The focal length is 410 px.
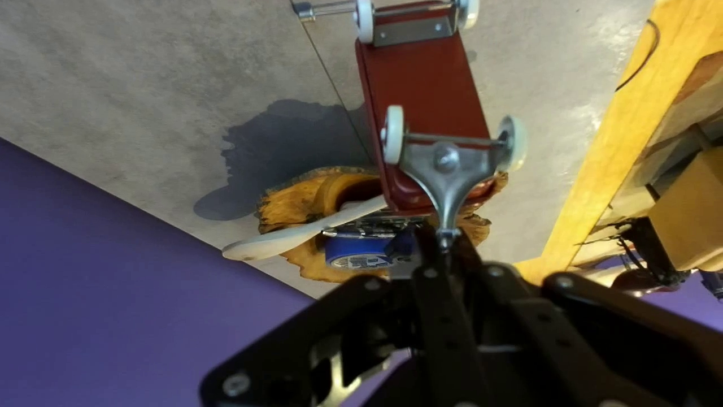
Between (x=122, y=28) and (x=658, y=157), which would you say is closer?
(x=122, y=28)

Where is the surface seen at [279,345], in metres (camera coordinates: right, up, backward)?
(-0.019, -0.032, -0.094)

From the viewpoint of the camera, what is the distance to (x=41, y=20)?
8.37 inches

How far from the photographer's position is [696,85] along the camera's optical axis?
156.2 centimetres

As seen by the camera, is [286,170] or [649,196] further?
[649,196]

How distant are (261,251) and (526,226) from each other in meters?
0.416

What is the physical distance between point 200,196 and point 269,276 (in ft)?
0.845

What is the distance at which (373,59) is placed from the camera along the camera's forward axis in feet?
0.559

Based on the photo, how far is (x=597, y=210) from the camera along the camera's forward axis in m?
2.608

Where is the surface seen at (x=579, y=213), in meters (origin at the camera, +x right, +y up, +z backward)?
(1.359, -0.053, -2.623)

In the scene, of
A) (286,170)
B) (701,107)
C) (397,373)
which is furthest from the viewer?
(701,107)

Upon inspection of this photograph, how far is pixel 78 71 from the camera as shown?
243mm

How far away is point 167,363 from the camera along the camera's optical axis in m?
0.402

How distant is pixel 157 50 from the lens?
0.240m

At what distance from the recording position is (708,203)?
75.51 inches

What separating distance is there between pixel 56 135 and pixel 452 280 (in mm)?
297

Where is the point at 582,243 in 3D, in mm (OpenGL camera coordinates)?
(1693, -298, -3219)

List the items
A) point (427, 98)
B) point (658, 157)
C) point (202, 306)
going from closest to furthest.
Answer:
point (427, 98)
point (202, 306)
point (658, 157)

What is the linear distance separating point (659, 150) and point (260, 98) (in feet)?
7.469

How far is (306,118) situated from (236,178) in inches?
3.93

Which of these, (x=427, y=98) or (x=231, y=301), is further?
(x=231, y=301)

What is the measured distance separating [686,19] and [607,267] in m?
3.201

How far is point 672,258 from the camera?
2.246m
